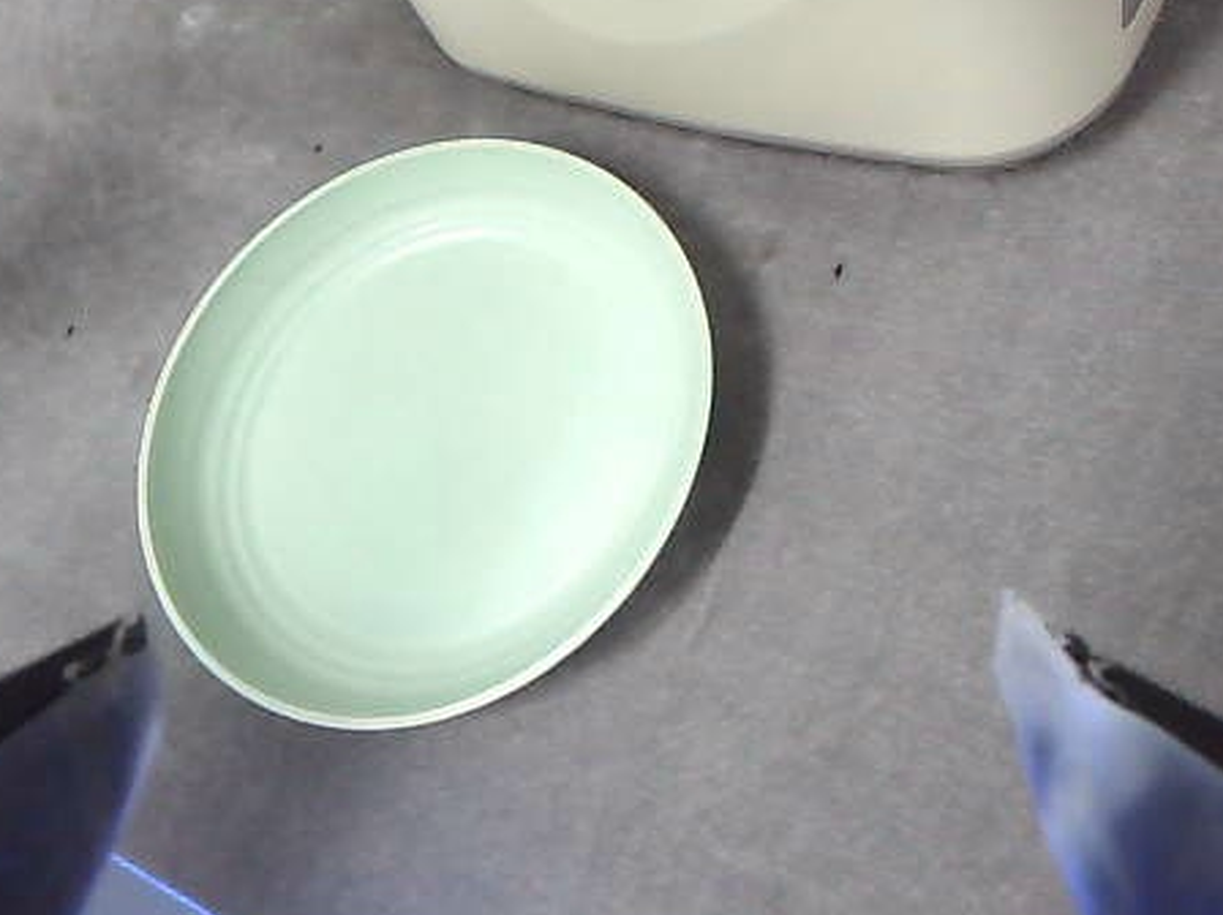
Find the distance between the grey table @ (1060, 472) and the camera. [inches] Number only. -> 13.4
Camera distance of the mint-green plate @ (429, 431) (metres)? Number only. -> 0.408
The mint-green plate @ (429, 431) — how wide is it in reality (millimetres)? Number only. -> 200
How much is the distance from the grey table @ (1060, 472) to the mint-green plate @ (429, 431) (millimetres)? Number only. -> 196
